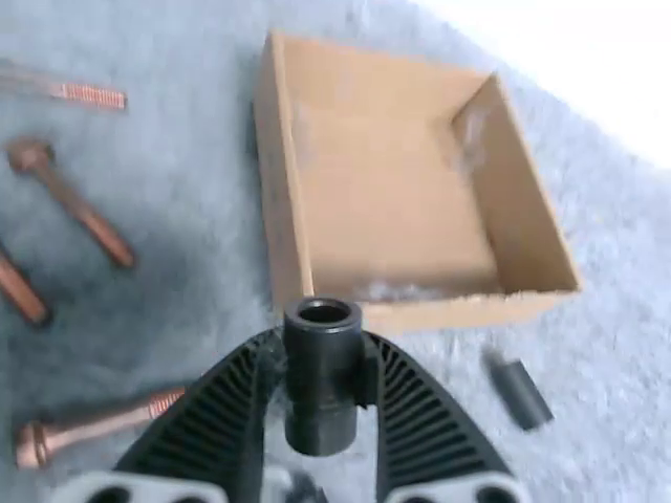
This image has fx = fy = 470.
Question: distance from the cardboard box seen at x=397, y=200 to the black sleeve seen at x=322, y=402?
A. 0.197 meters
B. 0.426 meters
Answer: A

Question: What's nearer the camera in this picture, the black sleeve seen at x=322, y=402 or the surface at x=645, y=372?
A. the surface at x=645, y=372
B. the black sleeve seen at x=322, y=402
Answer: B

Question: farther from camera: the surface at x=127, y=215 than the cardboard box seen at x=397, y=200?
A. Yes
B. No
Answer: B

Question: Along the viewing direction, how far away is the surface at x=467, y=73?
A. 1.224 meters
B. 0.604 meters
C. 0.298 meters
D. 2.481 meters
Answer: C

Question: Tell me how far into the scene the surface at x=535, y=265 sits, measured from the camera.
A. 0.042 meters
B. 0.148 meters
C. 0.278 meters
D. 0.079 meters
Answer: C

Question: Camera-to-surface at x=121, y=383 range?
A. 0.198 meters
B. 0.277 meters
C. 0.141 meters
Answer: A

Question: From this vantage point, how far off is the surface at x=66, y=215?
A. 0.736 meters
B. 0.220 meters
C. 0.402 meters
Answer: B

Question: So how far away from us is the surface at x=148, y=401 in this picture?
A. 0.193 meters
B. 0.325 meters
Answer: A

